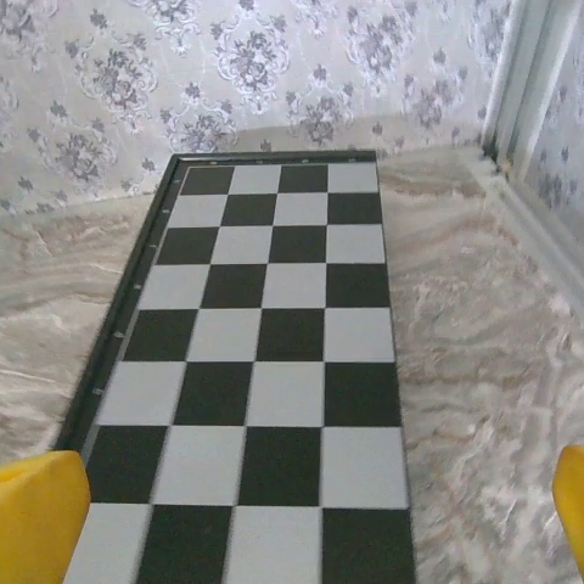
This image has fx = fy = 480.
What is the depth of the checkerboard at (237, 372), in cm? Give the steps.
Real size ~ 17.5 cm
Edge pixels: (84, 378), (394, 366)
Apparent size = sqrt((394 - 84)**2 + (378 - 366)**2) = 310 px
Depth = focal length * real size / apparent size = 480 * 17.5 / 310 = 27.1 cm
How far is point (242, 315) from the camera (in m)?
0.293
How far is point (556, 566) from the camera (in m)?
0.230
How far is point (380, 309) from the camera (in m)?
0.292
